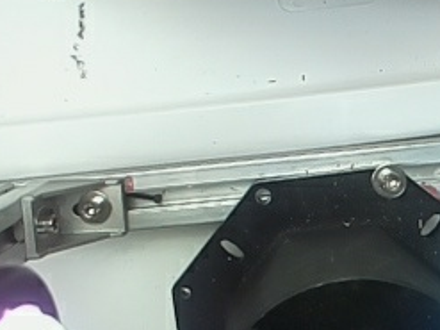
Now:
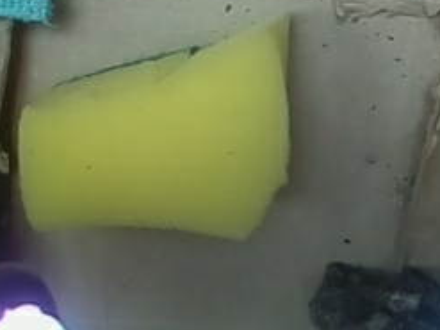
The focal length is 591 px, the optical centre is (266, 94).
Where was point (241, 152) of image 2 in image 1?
out of view
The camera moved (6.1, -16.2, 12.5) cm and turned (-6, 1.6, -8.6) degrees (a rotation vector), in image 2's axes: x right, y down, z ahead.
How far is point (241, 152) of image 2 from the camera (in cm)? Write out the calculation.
In image 1: out of view, so can't triangulate
Depth by eye ~ 12.0 cm
